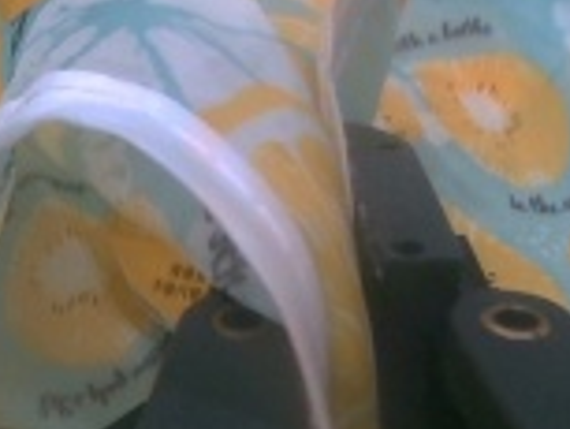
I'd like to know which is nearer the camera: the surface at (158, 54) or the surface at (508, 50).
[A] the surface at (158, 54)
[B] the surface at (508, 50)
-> A
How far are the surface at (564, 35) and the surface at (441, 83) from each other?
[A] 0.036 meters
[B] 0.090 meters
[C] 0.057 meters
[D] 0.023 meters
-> A
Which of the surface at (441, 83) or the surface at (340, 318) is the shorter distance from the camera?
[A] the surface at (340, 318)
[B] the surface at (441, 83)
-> A
